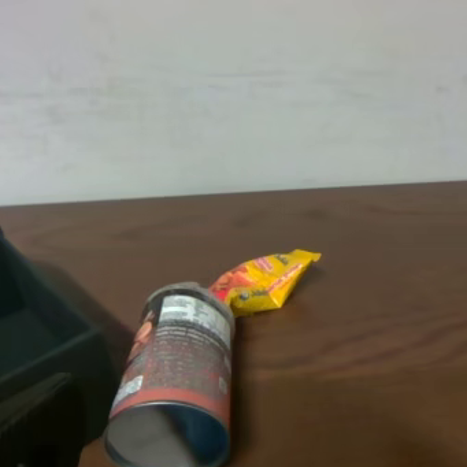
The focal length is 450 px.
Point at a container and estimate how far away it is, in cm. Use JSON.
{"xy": [166, 436], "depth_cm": 23.3}
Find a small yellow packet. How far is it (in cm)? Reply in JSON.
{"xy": [255, 286], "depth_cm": 37.5}
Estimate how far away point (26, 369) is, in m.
0.228
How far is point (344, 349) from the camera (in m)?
0.345
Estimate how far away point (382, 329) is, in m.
0.365
